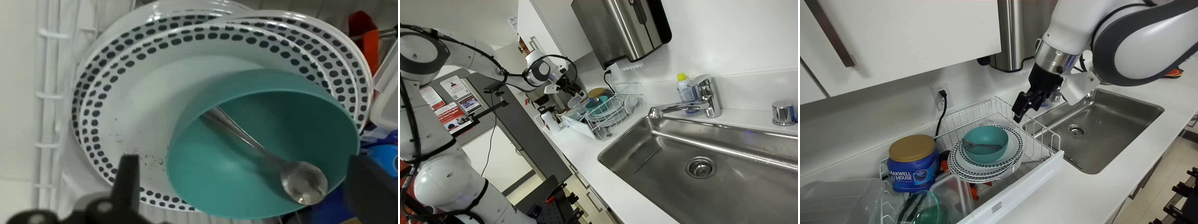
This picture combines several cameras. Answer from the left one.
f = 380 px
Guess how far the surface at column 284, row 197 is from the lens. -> Roughly 41.1 cm from the viewpoint.
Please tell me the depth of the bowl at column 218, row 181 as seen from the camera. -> Around 41.6 cm.
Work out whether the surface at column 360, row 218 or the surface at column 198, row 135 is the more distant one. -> The surface at column 198, row 135.
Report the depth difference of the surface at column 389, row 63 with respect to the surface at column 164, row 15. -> It's 6.2 cm farther away.
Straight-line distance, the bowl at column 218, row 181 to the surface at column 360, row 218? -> ~27.0 cm
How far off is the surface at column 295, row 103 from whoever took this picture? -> That's 38.0 cm.
